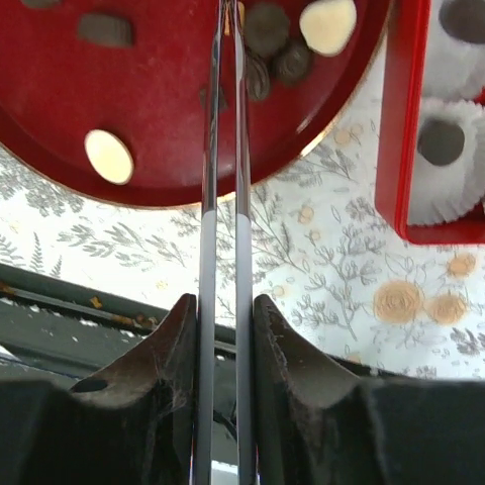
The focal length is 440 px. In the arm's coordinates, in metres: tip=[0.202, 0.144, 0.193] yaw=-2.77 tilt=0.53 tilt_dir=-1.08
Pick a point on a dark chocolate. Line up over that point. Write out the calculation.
Dark chocolate: pixel (481, 24)
Going straight down, the gripper lands at: (245, 184)
Gap right in the picture: about 0.143 m
Gap up in the picture: about 0.104 m
Picture right, in the arm's axes = (cos(yaw), sin(yaw)) = (cos(-2.77), sin(-2.77)) = (-0.932, -0.363)
Picture up, in the arm's axes = (-sin(yaw), cos(yaw)) = (0.363, -0.932)
Move = gap right * picture right + gap up * picture up = 0.143 * (-0.932, -0.363) + 0.104 * (0.363, -0.932) = (-0.096, -0.149) m
New position = tip + move = (0.202, 0.144) + (-0.096, -0.149) = (0.106, -0.005) m
Distance to move = sqrt((-0.096)^2 + (-0.149)^2) = 0.177 m
Lined up before the move (within 0.02 m)? 0.177 >= 0.02, so no
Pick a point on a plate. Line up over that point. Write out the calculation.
Plate: pixel (46, 86)
Going straight down, the gripper lands at: (245, 184)
Gap right in the picture: about -0.141 m
Gap up in the picture: about 0.071 m
Picture right, in the arm's axes = (cos(yaw), sin(yaw)) = (cos(-2.77), sin(-2.77)) = (-0.932, -0.363)
Picture up, in the arm's axes = (-sin(yaw), cos(yaw)) = (0.363, -0.932)
Move = gap right * picture right + gap up * picture up = -0.141 * (-0.932, -0.363) + 0.071 * (0.363, -0.932) = (0.157, -0.015) m
New position = tip + move = (0.202, 0.144) + (0.157, -0.015) = (0.359, 0.129) m
Distance to move = sqrt(0.157^2 + (-0.015)^2) = 0.158 m
Lined up before the move (within 0.02 m)? 0.158 >= 0.02, so no
